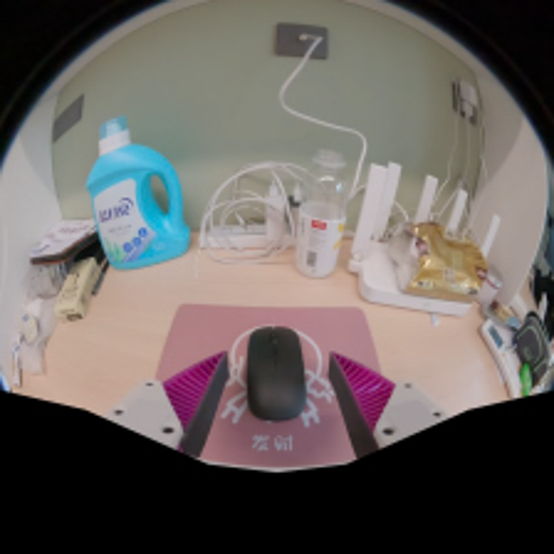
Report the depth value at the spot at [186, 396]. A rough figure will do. 0.10 meters or so.
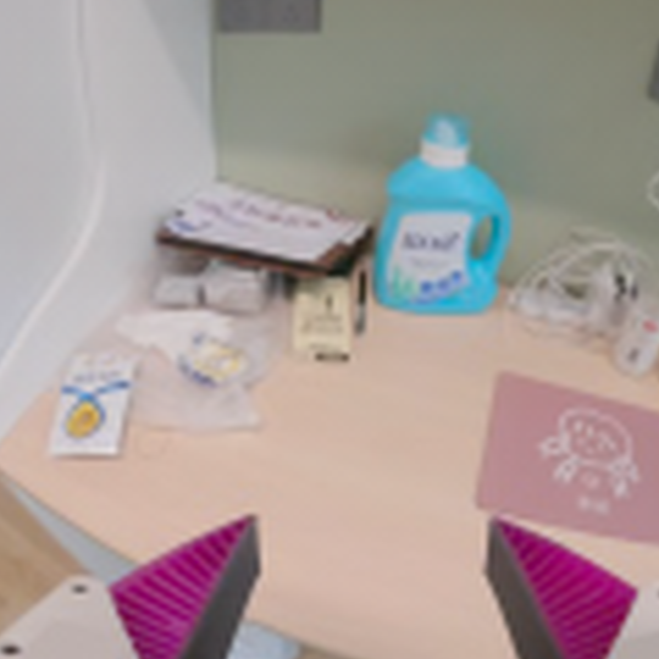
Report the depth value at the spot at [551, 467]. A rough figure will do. 0.49 meters or so.
